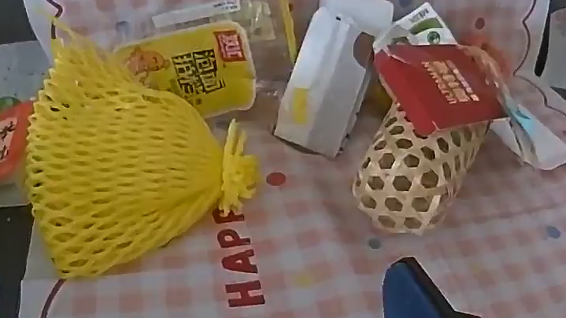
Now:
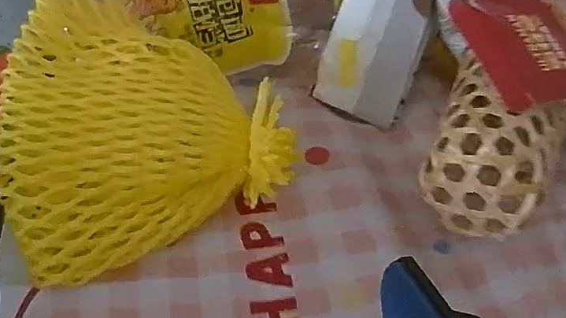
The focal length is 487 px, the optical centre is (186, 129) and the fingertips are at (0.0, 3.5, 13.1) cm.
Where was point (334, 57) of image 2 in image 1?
[289, 102]
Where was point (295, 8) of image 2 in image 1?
[259, 63]
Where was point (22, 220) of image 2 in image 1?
[51, 227]
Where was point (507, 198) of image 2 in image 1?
[418, 200]
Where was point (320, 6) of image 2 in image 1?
[279, 61]
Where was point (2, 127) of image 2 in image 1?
[33, 158]
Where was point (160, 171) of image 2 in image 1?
[155, 190]
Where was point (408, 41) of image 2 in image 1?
[350, 87]
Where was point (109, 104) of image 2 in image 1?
[114, 140]
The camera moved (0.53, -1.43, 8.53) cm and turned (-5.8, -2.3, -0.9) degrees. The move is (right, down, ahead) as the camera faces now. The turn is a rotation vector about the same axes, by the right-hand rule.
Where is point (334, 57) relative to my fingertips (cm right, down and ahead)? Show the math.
Same point in image 1: (289, 102)
Lens distortion: too large to triangulate
Depth ≈ 32.0 cm
Right of the camera ≈ 10.1 cm
Down from the camera ≈ -5.0 cm
From the fingertips = (right, down, depth) - fingertips = (10.1, -5.0, 32.0) - (0.0, 3.5, 13.1) = (10.1, -8.5, 18.9) cm
Between the fingers? no
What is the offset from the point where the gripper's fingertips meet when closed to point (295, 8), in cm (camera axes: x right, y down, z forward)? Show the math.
Same point in image 1: (259, 63)
Lens distortion: too large to triangulate
Depth ≈ 33.8 cm
Right of the camera ≈ 7.9 cm
Down from the camera ≈ -8.8 cm
From the fingertips = (right, down, depth) - fingertips = (7.9, -8.8, 33.8) - (0.0, 3.5, 13.1) = (7.9, -12.3, 20.7) cm
Between the fingers? no
